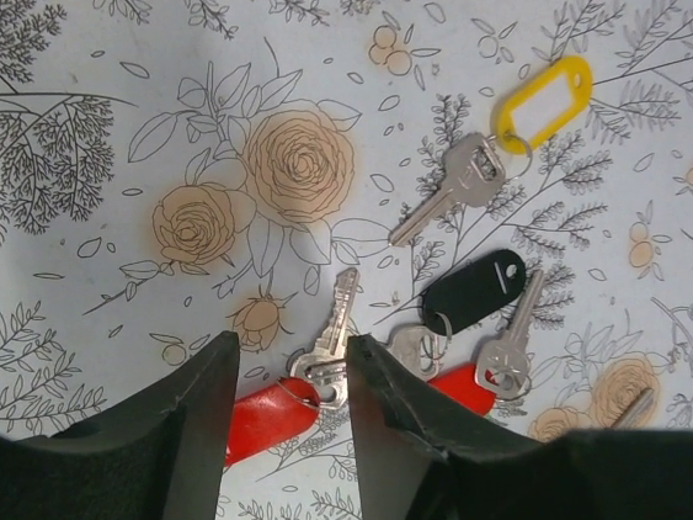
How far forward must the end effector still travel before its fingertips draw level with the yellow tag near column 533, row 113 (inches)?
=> 3.4 in
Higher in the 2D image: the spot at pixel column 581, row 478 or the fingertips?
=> the fingertips
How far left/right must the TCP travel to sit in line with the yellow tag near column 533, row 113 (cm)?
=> right 9.3 cm
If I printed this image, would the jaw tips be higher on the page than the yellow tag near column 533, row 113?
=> no
